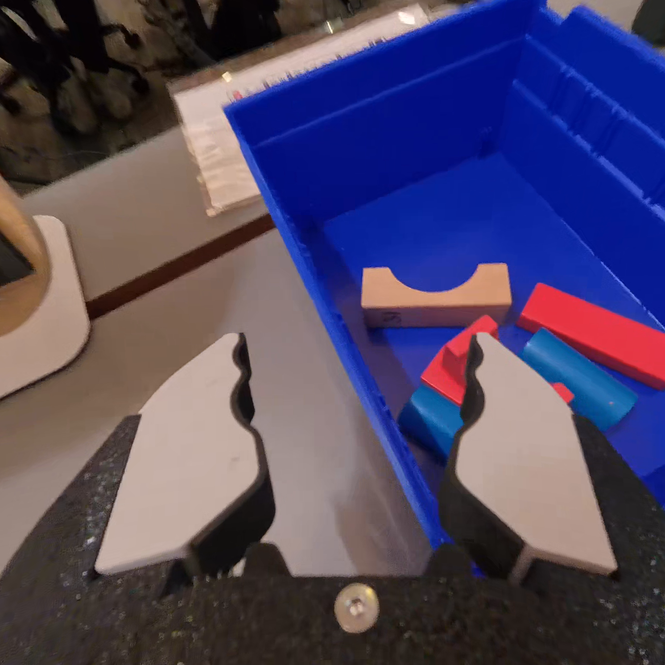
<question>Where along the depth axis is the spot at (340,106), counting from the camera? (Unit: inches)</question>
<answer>9.5 inches from the camera.</answer>
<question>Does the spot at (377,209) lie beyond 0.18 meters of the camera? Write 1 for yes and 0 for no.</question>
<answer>1</answer>
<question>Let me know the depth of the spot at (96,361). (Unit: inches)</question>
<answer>11.1 inches, roughly.</answer>
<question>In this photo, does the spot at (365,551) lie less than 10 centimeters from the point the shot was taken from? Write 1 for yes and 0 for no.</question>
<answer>0</answer>
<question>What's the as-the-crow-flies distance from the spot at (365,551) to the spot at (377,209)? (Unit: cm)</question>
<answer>24.8 centimeters</answer>
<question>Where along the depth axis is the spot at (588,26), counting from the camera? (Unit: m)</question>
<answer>The depth is 0.209 meters.</answer>
